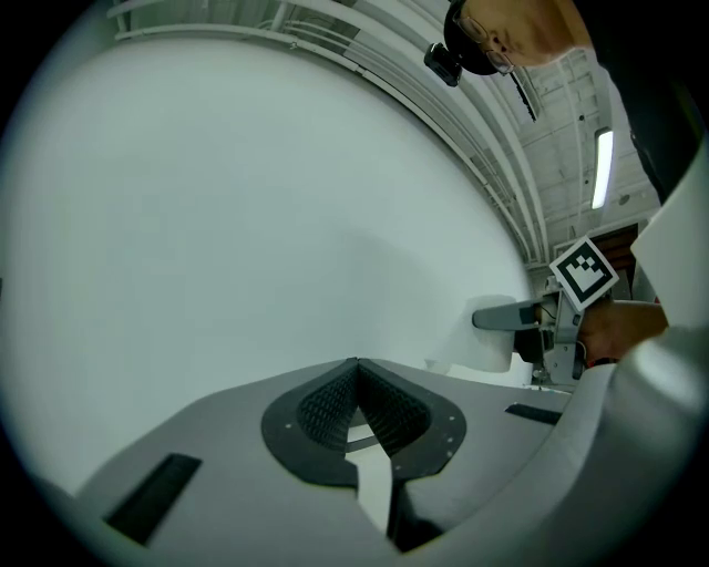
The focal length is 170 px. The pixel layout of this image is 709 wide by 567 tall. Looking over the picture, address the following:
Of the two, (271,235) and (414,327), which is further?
(414,327)

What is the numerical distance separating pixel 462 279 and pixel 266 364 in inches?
28.98

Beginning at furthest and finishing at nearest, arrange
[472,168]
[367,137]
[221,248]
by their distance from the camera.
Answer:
[472,168] → [367,137] → [221,248]

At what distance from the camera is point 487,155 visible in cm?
100.7

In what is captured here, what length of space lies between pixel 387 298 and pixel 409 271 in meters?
0.12

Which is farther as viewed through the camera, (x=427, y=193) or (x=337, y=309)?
(x=427, y=193)

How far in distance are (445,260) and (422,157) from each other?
1.932 feet

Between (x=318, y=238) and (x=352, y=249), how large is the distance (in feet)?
0.27

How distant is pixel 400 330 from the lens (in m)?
0.40

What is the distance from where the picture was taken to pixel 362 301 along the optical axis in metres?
0.36

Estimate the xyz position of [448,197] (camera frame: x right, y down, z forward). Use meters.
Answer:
(0.486, -0.444, 0.760)

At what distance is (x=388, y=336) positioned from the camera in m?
0.38

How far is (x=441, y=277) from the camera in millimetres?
547

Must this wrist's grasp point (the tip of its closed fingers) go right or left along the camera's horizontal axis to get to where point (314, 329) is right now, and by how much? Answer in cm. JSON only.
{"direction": "left", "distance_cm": 8.4}

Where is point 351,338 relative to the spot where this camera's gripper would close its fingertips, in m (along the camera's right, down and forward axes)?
(-0.016, 0.061, 0.218)

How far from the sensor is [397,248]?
451 millimetres

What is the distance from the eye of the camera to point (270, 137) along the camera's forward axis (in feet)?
1.02

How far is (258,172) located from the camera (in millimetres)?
286

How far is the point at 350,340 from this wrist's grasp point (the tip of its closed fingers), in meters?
0.23

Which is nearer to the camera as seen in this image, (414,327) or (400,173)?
(414,327)

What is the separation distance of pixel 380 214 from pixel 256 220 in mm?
315

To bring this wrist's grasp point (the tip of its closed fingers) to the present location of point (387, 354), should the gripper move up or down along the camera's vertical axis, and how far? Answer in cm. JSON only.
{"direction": "down", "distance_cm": 11.6}

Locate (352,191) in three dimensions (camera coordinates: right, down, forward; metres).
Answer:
(-0.007, -0.240, 0.409)

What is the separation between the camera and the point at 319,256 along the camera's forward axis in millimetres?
327

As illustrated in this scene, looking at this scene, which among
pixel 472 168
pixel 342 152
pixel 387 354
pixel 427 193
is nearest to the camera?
pixel 387 354

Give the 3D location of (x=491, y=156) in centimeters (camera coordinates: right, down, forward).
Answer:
(117.4, -108.7, 100.1)

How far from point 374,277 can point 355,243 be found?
93mm
